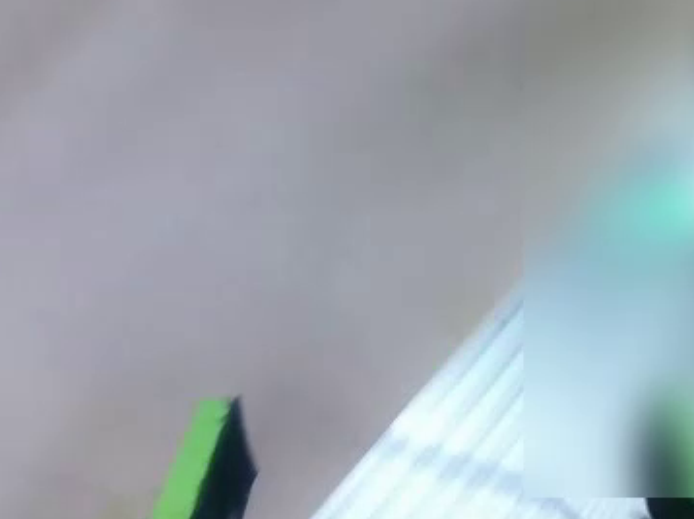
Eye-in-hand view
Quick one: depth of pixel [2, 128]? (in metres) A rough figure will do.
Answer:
~0.38 metres
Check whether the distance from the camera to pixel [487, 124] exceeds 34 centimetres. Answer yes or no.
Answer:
yes
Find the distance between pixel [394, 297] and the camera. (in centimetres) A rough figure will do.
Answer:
~47 centimetres
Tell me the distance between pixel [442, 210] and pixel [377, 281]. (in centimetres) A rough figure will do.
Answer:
~7 centimetres
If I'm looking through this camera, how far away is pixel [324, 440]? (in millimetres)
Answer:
~442 millimetres
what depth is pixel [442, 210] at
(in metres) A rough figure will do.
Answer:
~0.49 metres
